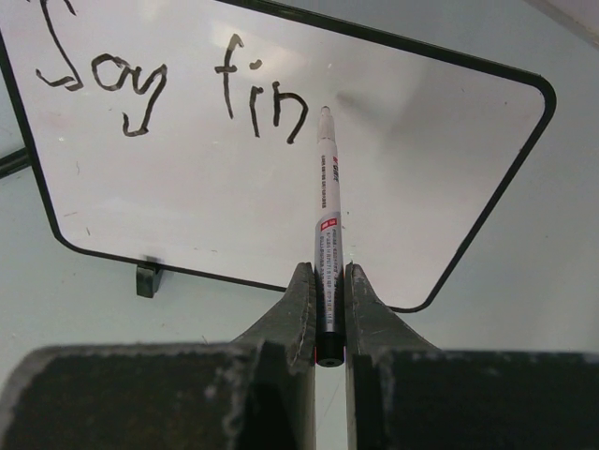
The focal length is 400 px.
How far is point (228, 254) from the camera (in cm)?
30.6
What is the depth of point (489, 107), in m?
0.220
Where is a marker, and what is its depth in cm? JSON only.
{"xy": [329, 339], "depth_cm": 8.0}
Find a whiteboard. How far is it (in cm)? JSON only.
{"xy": [156, 84], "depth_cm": 22.2}
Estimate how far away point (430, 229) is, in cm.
28.0
